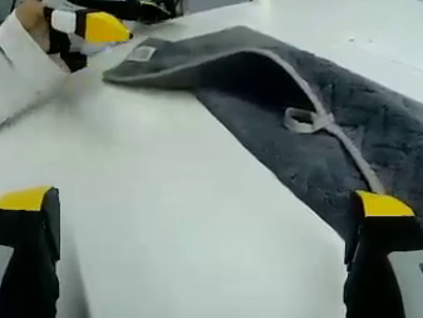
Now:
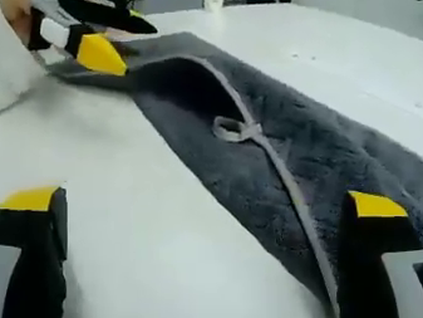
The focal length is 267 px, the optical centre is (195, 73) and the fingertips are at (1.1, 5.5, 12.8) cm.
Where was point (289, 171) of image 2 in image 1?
[365, 160]
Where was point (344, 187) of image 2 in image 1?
[420, 173]
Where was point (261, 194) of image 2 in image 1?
[340, 185]
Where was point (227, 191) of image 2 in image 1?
[305, 185]
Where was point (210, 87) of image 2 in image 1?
[279, 79]
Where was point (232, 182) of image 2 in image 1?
[310, 176]
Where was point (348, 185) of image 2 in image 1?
out of view
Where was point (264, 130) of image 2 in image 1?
[336, 119]
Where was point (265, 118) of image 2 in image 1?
[335, 107]
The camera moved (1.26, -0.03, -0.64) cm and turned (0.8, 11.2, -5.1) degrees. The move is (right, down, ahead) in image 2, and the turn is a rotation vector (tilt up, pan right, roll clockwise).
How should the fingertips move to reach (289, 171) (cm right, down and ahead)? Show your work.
Match in image 1: (365, 160)
Lens distortion: too large to triangulate
Estimated depth ≈ 17.5 cm
Right of the camera ≈ 6.7 cm
Down from the camera ≈ 7.1 cm
From the fingertips = (right, down, depth) - fingertips = (6.7, 7.1, 17.5) - (1.1, 5.5, 12.8) = (5.6, 1.6, 4.7) cm
Between the fingers? no
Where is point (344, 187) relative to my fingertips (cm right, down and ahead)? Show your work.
Match in image 1: (420, 173)
Lens distortion: too large to triangulate
Estimated depth ≈ 14.2 cm
Right of the camera ≈ 9.7 cm
Down from the camera ≈ 7.4 cm
From the fingertips = (right, down, depth) - fingertips = (9.7, 7.4, 14.2) - (1.1, 5.5, 12.8) = (8.6, 1.9, 1.4) cm
Between the fingers? no
